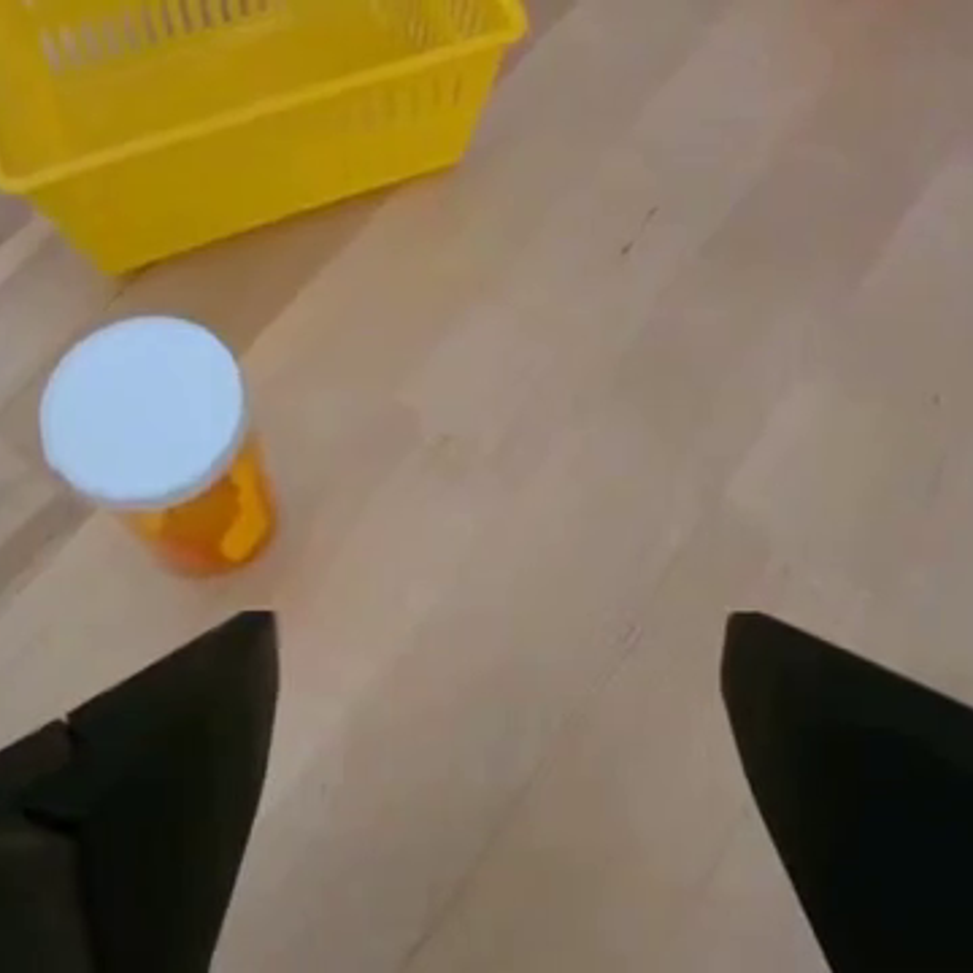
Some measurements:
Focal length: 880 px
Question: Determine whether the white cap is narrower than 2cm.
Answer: No

